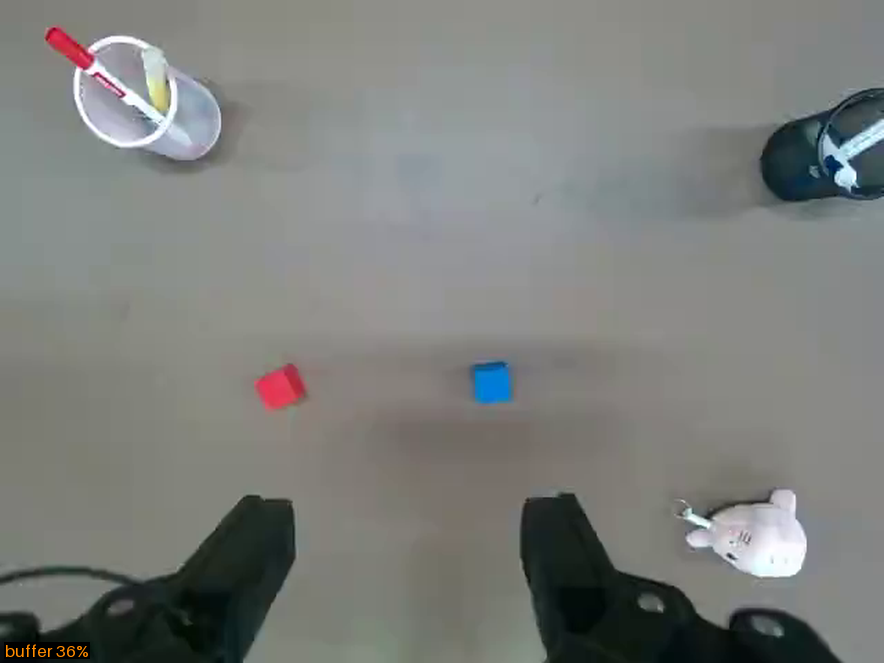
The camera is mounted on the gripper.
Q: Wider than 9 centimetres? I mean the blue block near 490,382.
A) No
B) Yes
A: A
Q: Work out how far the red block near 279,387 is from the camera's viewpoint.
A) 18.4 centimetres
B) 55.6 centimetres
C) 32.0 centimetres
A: B
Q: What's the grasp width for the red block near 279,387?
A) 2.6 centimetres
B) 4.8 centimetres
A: B
